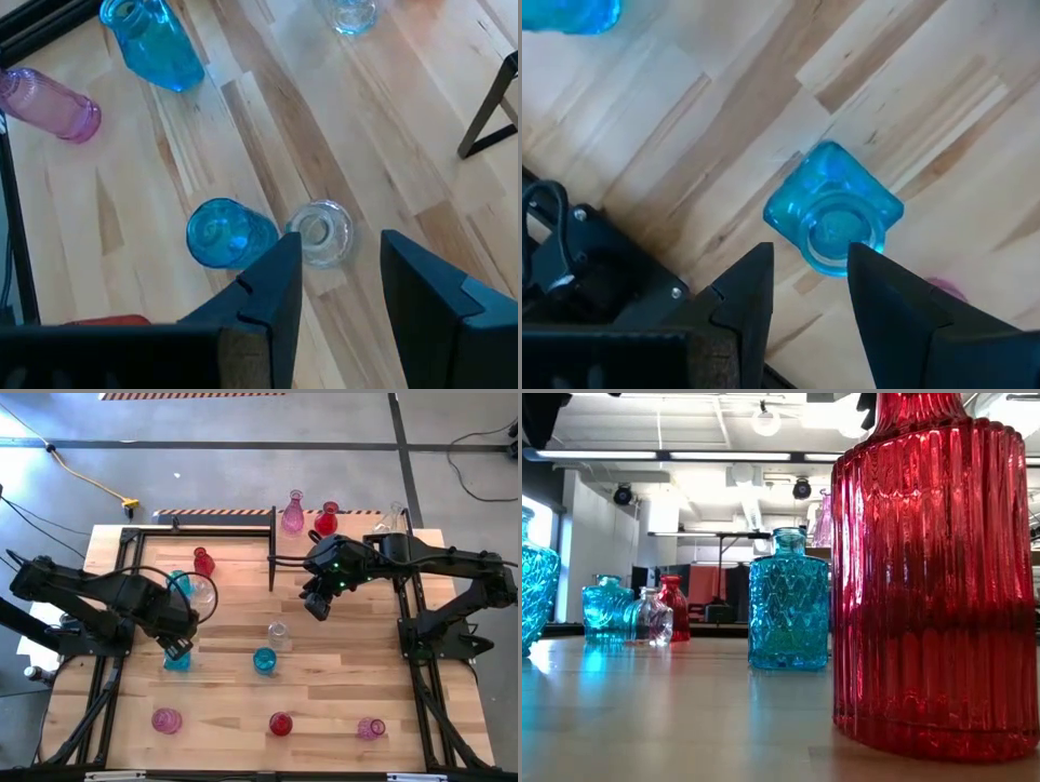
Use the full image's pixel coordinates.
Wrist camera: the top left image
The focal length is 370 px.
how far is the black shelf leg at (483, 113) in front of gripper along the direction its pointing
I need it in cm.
About 18 centimetres.
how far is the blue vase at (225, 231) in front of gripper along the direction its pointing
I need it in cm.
About 19 centimetres.
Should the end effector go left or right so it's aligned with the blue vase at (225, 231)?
Left.
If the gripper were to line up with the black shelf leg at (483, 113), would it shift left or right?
Right.
